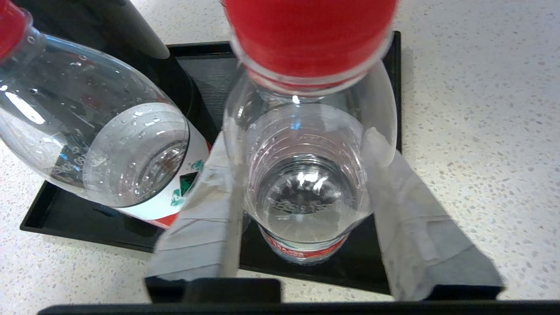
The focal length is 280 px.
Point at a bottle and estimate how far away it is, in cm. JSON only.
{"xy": [98, 130], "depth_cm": 11.3}
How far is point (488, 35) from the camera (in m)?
0.26
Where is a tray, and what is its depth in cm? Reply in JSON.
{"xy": [63, 215], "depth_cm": 29.5}
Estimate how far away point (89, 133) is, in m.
0.11
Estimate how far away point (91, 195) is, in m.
0.13
